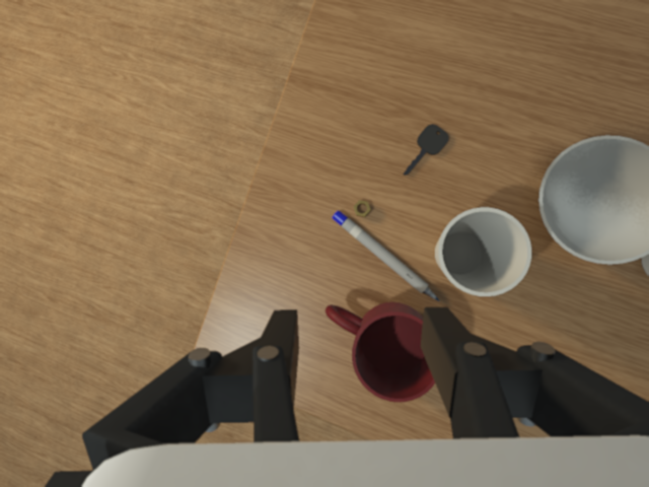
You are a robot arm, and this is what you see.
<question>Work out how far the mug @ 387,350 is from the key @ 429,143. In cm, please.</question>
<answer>22.1</answer>
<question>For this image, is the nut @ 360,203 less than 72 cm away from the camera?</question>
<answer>Yes.</answer>
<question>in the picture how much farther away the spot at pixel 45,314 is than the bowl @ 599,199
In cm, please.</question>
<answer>87.7</answer>
